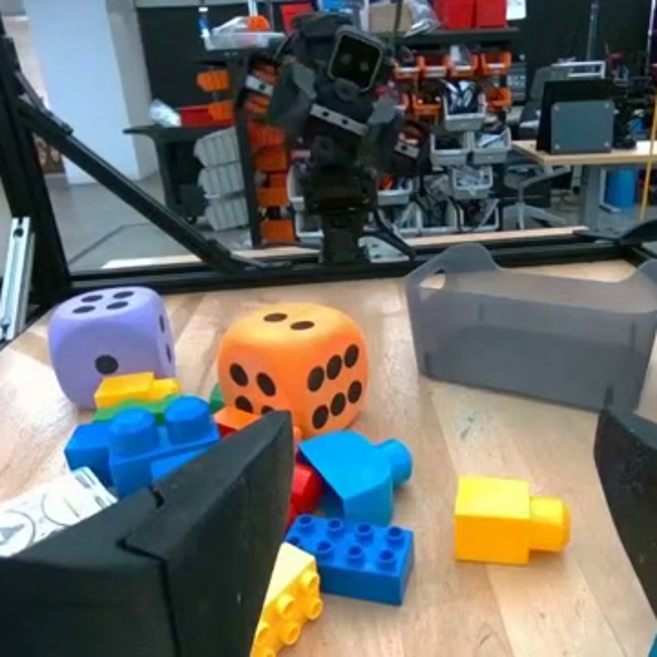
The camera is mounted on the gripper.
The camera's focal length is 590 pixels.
Prompt: Which way should I push the purple die at pixel <114, 338> to get it closer to the orange die at pixel <291, 375>: right or left, from the camera's view? Answer in JSON.
Response: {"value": "right"}

Prompt: Would pushing the orange die at pixel <291, 375> to the right, as seen from the camera, move it toward the purple die at pixel <114, 338>? Answer in JSON.
Response: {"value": "no"}

